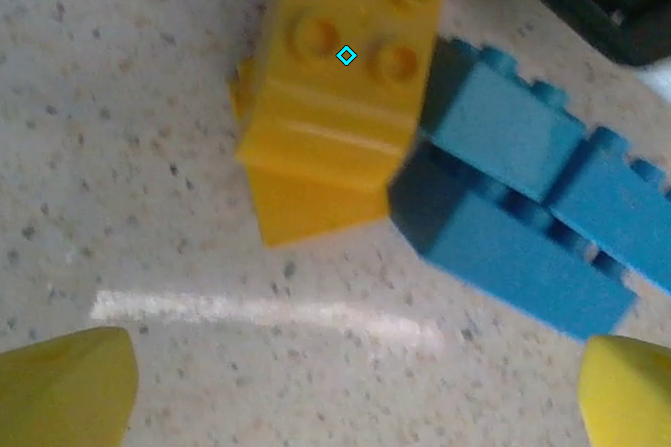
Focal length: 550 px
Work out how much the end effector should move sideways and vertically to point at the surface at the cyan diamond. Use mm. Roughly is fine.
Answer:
left: 2, up: 44
